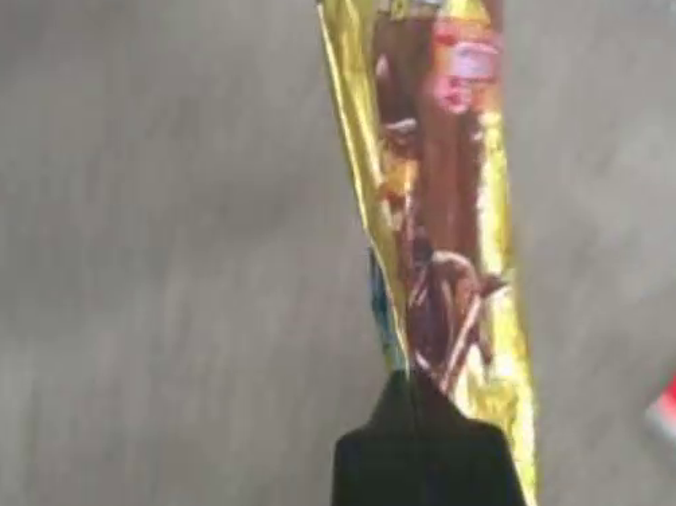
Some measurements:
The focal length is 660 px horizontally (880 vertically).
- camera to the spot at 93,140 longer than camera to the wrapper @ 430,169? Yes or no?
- Yes.
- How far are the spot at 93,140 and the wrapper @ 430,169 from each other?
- Approximately 32.6 cm.
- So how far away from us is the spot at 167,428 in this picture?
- Approximately 31.0 cm.
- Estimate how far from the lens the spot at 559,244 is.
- Approximately 42.4 cm.
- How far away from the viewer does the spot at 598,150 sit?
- Approximately 49.0 cm.
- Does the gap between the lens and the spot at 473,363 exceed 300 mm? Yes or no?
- No.
